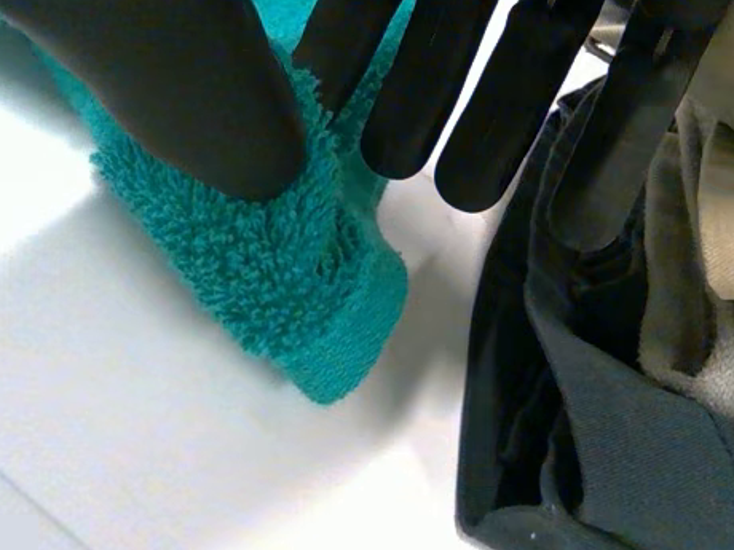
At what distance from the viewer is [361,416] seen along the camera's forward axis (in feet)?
1.074

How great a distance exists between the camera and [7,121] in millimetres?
292

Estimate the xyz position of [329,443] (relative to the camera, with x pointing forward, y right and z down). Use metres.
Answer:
(0.314, -0.018, 0.082)

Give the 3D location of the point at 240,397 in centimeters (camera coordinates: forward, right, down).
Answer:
(30.0, -5.9, 5.7)

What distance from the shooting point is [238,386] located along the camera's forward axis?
302mm

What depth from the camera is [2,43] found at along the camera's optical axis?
0.304m

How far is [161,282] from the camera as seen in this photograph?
301mm

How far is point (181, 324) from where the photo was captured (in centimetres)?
29.9

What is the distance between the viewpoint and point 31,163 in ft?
0.953

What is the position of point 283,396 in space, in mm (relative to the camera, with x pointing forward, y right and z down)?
(311, -40, 58)

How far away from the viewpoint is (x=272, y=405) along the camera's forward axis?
30.6 cm

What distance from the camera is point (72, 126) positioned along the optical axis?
30.7 cm
